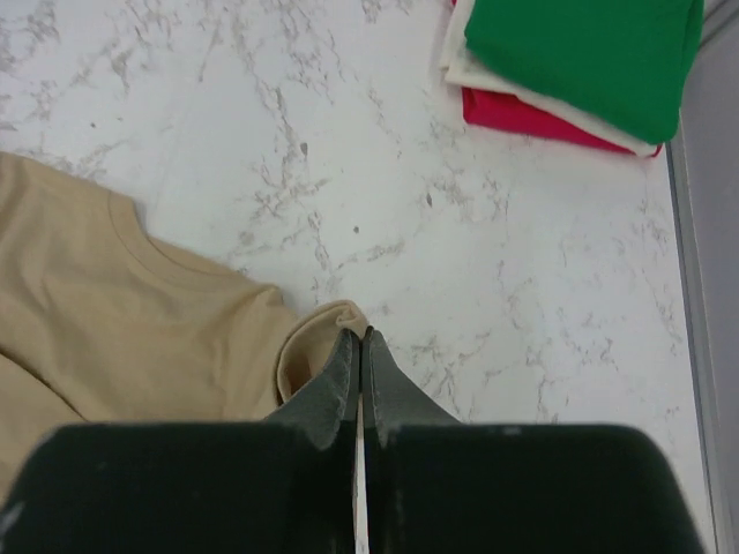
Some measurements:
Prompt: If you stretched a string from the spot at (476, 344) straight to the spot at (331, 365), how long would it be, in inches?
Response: Approx. 12.0 inches.

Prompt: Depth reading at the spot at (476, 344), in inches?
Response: Approx. 15.5 inches.

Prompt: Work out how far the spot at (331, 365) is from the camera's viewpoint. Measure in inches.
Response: Approx. 4.3 inches.

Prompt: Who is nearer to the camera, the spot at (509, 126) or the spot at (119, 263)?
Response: The spot at (119, 263).

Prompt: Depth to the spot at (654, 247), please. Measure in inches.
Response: Approx. 18.4 inches.

